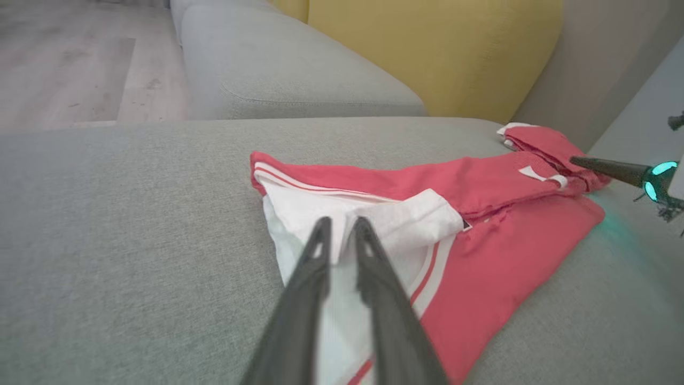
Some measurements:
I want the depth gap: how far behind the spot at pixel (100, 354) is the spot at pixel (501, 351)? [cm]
5.1
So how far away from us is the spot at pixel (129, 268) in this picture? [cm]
15.0
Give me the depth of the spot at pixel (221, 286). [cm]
15.5
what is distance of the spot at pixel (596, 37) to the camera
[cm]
65.1
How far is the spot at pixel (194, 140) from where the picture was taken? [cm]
27.1
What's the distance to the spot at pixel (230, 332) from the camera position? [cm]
13.8
